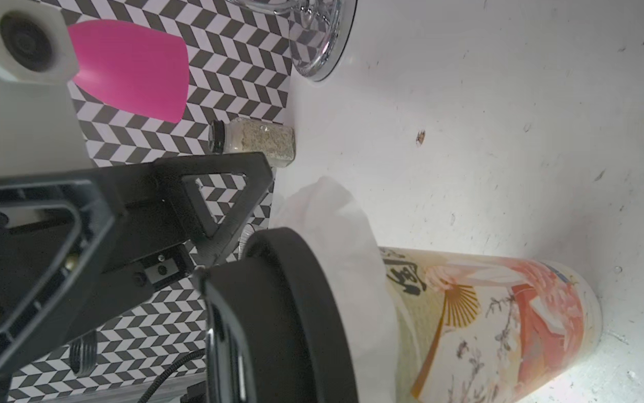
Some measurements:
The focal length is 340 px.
How much more depth does the surface at (39, 18) have than the cup at (485, 336) in inches?
2.1 inches.
Where along the depth axis is the surface at (575, 321), counting from the camera in inches?
6.1 inches.
Could you figure out which of the surface at (515, 87) and the surface at (325, 85) is farther away?
The surface at (325, 85).
quick q: the surface at (425, 338) under 8 inches from the cam?
Yes.
